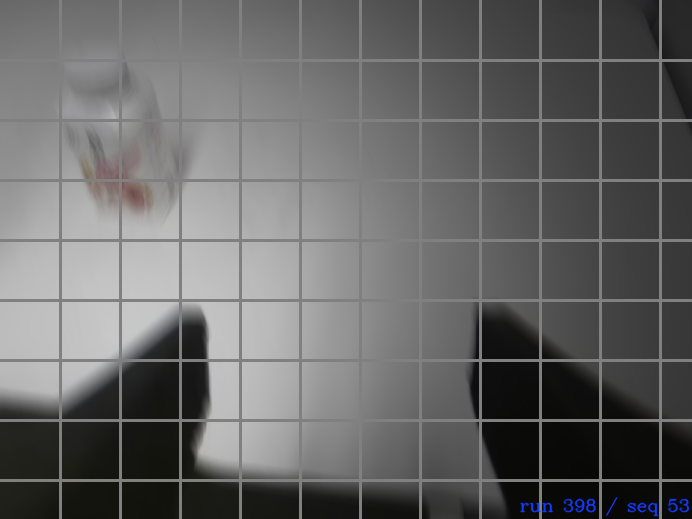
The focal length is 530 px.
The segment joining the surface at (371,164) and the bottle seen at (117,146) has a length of 21.3 cm.
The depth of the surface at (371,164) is 48.3 cm.
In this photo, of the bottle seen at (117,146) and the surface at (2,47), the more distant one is the surface at (2,47).
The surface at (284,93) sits 53.6 cm from the camera.
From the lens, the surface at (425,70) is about 56.9 cm away.
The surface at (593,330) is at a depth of 39.3 cm.
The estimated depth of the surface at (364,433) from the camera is 34.0 cm.
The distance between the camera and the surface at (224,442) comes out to 33.2 cm.
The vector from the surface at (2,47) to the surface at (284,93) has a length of 30.3 cm.
